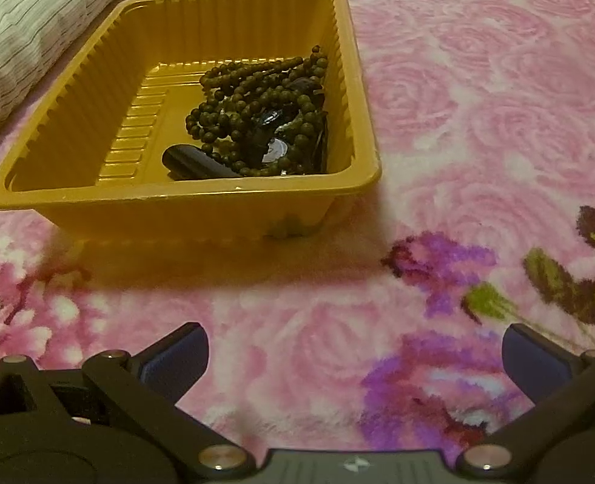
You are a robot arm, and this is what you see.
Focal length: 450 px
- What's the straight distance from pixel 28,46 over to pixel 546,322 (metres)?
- 0.503 m.
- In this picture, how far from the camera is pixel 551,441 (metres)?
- 0.059 m.
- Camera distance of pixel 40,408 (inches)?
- 2.8 in.
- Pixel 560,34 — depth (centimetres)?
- 41.6 cm.
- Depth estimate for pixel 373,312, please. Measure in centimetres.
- 21.7 cm.
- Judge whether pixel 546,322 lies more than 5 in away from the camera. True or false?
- True.
